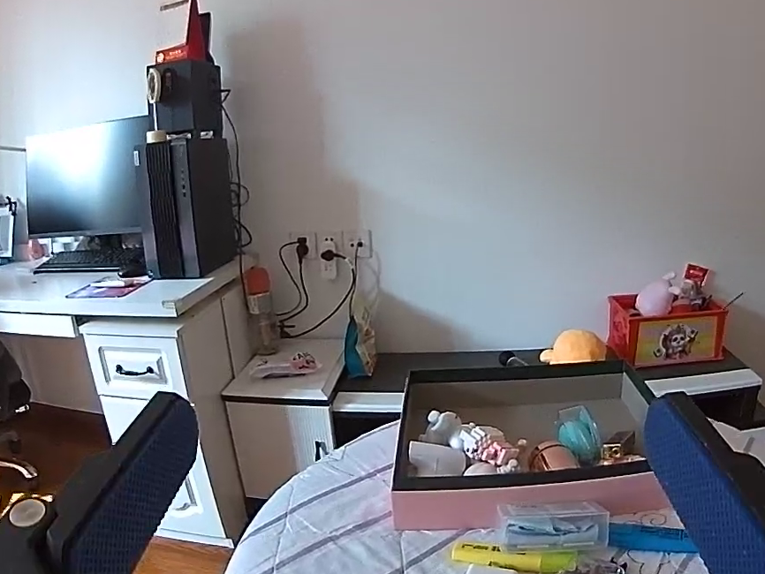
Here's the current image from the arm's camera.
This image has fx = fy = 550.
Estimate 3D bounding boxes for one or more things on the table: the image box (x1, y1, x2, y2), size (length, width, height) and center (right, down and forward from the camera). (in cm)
clear plastic case: [499, 502, 610, 550], [8.6, 3.0, 4.2], [13.7, 20.4, 39.7] cm

